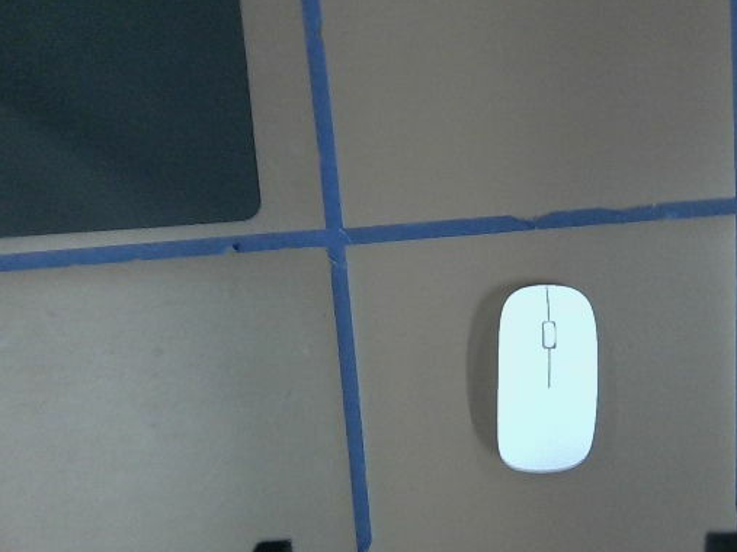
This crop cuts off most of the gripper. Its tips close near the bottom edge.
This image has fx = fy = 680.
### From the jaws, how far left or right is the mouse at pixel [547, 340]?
Estimate: 4.6 cm right.

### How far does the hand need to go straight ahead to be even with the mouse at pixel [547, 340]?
23.0 cm more.

